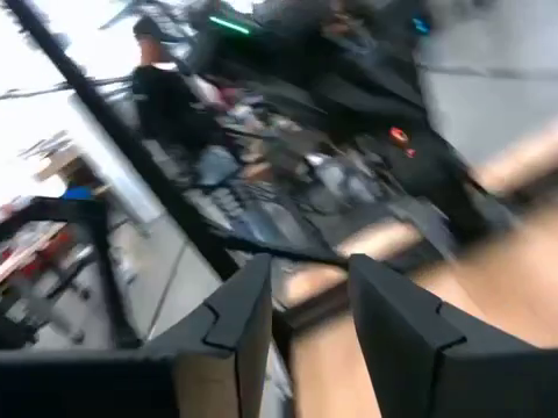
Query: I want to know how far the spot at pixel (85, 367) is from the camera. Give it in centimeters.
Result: about 3.4 centimeters
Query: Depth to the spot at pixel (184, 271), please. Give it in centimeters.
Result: about 379.4 centimeters
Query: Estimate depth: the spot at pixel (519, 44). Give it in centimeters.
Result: about 362.7 centimeters
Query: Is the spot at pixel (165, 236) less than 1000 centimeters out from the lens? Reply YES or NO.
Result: YES
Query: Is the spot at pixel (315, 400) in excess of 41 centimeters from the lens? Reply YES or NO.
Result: YES
